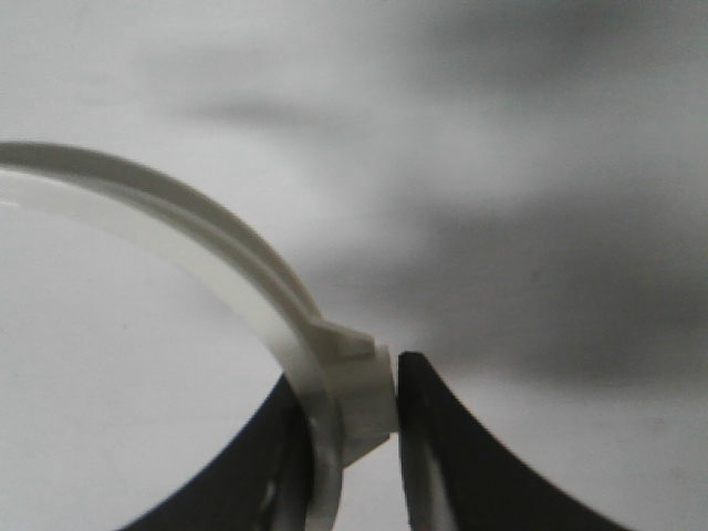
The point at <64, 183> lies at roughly 8.5cm from the camera.
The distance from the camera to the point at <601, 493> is 19.3cm.
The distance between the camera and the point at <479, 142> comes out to 15.9cm.
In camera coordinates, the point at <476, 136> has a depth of 15.9cm.
